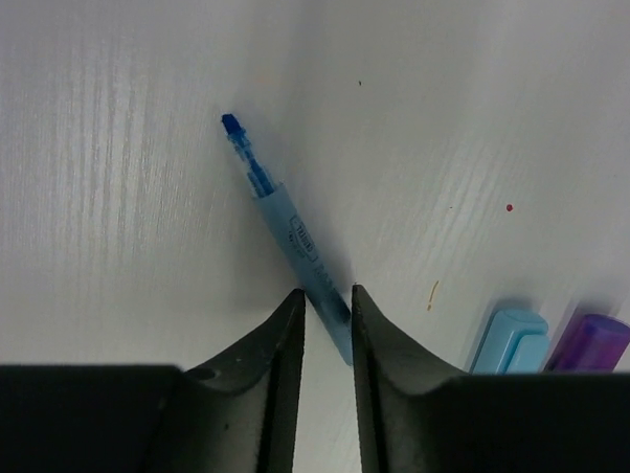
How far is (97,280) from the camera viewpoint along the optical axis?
0.430 feet

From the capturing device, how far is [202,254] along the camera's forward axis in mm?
134

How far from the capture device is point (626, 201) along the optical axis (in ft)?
0.522

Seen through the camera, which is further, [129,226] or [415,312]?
[415,312]

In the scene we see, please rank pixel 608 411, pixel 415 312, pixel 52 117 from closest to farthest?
1. pixel 608 411
2. pixel 52 117
3. pixel 415 312

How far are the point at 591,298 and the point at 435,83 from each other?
0.123 metres

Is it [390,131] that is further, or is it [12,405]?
[390,131]

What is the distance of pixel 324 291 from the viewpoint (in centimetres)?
14.2

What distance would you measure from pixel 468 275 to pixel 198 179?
105 millimetres

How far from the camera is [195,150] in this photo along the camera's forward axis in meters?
0.122

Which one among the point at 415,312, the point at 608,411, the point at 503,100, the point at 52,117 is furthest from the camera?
the point at 415,312

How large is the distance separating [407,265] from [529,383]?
0.119 metres

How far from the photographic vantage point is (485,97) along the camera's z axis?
0.133m

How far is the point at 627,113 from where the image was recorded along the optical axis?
0.475 feet

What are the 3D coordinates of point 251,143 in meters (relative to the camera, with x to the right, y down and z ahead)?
(-0.019, -0.028, 0.124)

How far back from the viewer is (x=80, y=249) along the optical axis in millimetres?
126

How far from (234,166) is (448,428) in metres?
0.101

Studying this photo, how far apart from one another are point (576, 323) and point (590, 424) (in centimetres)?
17.9

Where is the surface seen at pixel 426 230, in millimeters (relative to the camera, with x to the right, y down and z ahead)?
(40, -2, 147)

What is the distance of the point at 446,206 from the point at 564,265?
0.211ft

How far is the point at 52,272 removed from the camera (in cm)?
12.7

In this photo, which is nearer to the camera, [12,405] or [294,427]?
[12,405]

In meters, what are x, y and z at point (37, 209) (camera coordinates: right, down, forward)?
(-0.080, -0.008, 0.120)
